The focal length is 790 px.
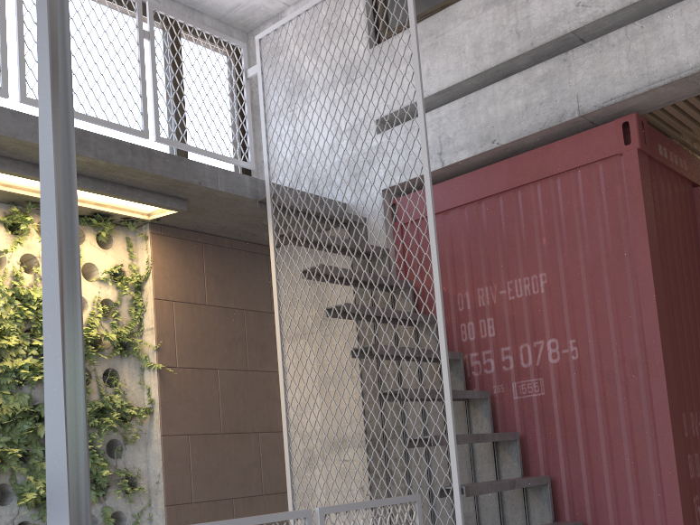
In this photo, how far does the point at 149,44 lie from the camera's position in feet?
17.3

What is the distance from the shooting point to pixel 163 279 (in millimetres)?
5897

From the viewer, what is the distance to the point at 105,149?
4796mm

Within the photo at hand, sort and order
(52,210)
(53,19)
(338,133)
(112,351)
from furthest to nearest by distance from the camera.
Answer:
(338,133)
(112,351)
(53,19)
(52,210)

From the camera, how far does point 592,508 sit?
15.9 feet

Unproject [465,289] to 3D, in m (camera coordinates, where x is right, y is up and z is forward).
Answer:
(0.82, -0.20, 5.71)

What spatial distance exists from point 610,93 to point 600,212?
712mm

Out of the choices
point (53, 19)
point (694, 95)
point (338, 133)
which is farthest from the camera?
point (338, 133)

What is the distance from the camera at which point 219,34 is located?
18.9 ft

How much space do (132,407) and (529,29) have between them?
3.75 meters

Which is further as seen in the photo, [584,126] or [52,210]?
[584,126]

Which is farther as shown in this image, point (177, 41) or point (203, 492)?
point (177, 41)

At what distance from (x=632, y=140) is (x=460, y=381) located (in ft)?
6.16

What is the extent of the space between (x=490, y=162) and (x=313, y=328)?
1.91 meters

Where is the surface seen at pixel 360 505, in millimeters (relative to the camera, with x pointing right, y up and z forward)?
(59, -1247, 3960)

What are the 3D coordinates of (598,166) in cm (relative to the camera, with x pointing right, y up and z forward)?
(156, 59, 520)

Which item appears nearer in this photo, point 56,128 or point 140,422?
point 56,128

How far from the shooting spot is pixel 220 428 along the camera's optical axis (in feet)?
19.5

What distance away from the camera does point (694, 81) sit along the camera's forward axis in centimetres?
488

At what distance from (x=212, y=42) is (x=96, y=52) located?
1225 mm

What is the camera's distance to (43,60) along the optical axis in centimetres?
186

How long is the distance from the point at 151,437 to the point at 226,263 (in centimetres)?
155

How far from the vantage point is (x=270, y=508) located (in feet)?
20.1
